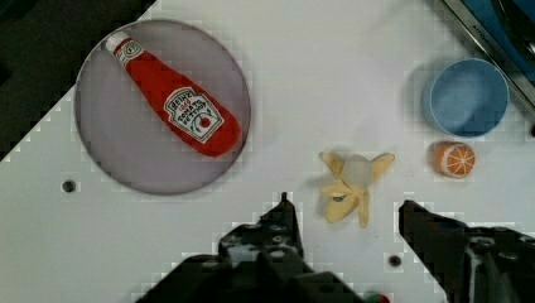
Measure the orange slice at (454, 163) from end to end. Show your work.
Actual size: about 4.9 cm
Edge pixels: (454, 142), (454, 177)
Size in the image = 177 - 142 = 35 px
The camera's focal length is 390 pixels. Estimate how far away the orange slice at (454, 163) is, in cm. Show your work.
Distance = focal length * actual size / size in the image = 390 * 4.9 / 35 = 54.6 cm
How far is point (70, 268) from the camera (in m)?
0.553
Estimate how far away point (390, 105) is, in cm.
55.9
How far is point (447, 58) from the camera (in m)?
0.566
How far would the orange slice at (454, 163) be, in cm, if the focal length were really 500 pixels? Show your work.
Distance = focal length * actual size / size in the image = 500 * 4.9 / 35 = 70.0 cm
